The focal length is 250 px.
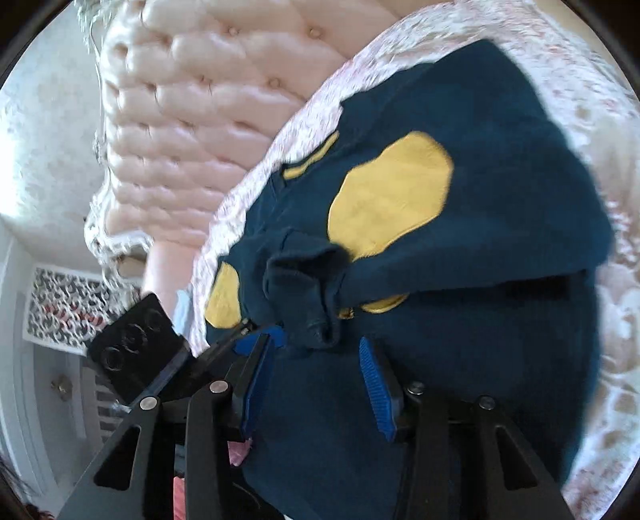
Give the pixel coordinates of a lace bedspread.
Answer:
(615,319)

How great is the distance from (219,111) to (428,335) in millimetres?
574

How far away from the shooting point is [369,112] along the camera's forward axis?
14.2cm

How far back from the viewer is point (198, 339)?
1.529 ft

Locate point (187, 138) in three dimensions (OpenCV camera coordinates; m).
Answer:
(-0.321, -0.340, 0.484)

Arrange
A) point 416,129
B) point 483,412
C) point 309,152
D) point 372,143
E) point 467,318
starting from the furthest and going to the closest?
point 309,152 → point 372,143 → point 416,129 → point 467,318 → point 483,412

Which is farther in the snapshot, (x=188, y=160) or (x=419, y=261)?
(x=188, y=160)

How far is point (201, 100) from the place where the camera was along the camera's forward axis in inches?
15.42

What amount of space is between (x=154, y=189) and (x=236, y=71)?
493mm

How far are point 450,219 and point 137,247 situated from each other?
1.190 m

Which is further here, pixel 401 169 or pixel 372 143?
pixel 372 143

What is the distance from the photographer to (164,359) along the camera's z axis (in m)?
0.176

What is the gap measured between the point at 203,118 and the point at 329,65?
0.303 metres

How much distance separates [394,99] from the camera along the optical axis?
0.120 metres

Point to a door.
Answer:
[60, 383]

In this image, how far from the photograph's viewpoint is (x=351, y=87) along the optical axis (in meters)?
0.222

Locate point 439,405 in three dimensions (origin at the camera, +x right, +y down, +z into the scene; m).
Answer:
(0.037, 0.039, 0.060)

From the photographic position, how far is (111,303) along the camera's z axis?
171.0 cm

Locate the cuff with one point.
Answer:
(311, 315)

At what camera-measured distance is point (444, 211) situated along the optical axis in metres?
0.087
